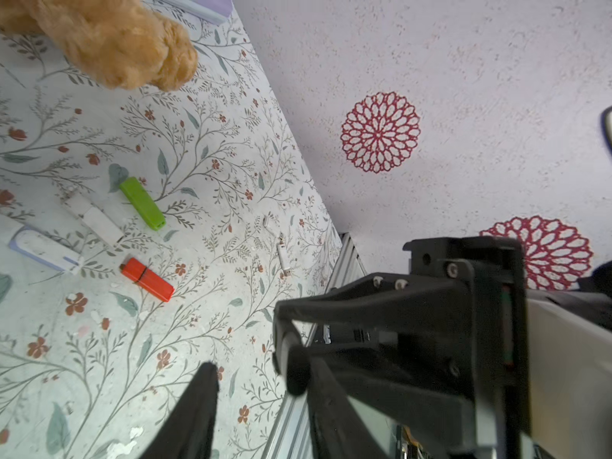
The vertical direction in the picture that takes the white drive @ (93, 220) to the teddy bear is up.
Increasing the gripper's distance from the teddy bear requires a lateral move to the right.
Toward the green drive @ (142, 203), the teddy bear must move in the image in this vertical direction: down.
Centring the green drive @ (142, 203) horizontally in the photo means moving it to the right.
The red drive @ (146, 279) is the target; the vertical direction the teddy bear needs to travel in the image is down.
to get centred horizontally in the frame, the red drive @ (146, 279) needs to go right.
